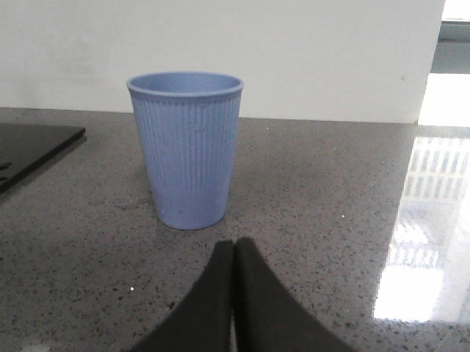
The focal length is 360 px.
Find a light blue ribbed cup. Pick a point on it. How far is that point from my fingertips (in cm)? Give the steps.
Where the fingertips would meet: at (239, 265), depth ≈ 11.7 cm
Light blue ribbed cup: at (185, 110), depth ≈ 22.6 cm
Forward = object depth - fingertip depth = 22.6 - 11.7 = 10.9 cm
Right of the fingertips ≈ -3.4 cm
Down from the fingertips ≈ -6.8 cm
Distance = sqrt(forward^2 + right^2 + down^2) = sqrt(10.9^2 + (-3.4)^2 + (-6.8)^2) = 13.3 cm
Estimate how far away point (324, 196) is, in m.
0.333
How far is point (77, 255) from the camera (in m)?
0.247
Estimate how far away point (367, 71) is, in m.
0.519
